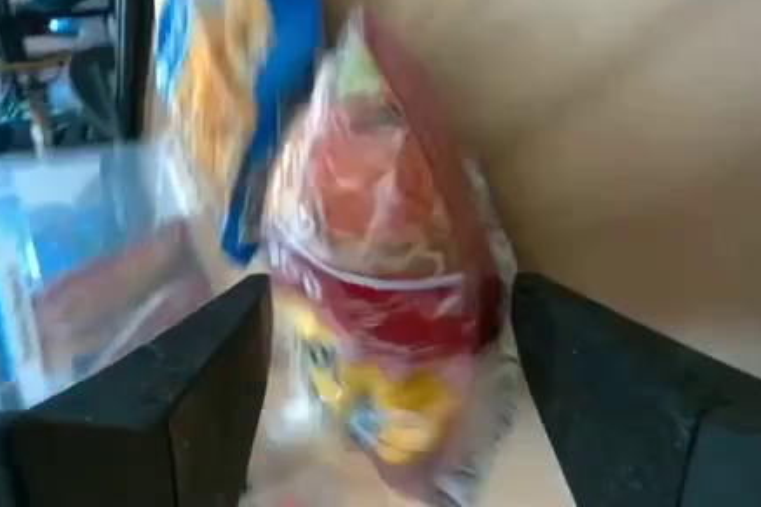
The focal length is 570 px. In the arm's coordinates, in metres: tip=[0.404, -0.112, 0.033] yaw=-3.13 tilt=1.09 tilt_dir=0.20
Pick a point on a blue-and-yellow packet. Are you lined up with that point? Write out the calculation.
Blue-and-yellow packet: at (228, 72)
Going straight down, the gripper lands at: (418, 286)
Offset right in the picture ≈ -0.105 m
Offset up in the picture ≈ 0.013 m
Picture right, in the arm's axes = (cos(yaw), sin(yaw)) = (cos(-3.13), sin(-3.13)) = (-1.000, -0.012)
Picture up, in the arm's axes = (-sin(yaw), cos(yaw)) = (0.012, -1.000)
Move = offset right * picture right + offset up * picture up = -0.105 * (-1.000, -0.012) + 0.013 * (0.012, -1.000) = (0.105, -0.012) m
Goal = tip + move = (0.404, -0.112) + (0.105, -0.012) = (0.509, -0.124) m
Length of the move = sqrt(0.105^2 + (-0.012)^2) = 0.106 m
Lined up (within 0.02 m)? 0.106 >= 0.02, so no
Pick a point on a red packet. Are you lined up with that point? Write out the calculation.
Red packet: at (392, 314)
Going straight down, the gripper lands at: (418, 286)
Offset right in the picture ≈ -0.001 m
Offset up in the picture ≈ -0.008 m
Picture right, in the arm's axes = (cos(yaw), sin(yaw)) = (cos(-3.13), sin(-3.13)) = (-1.000, -0.012)
Picture up, in the arm's axes = (-sin(yaw), cos(yaw)) = (0.012, -1.000)
Move = offset right * picture right + offset up * picture up = -0.001 * (-1.000, -0.012) + (-0.008) * (0.012, -1.000) = (0.001, 0.008) m
Goal = tip + move = (0.404, -0.112) + (0.001, 0.008) = (0.405, -0.104) m
Length of the move = sqrt(0.001^2 + 0.008^2) = 0.008 m
Lined up (within 0.02 m)? 0.008 < 0.02, so yes
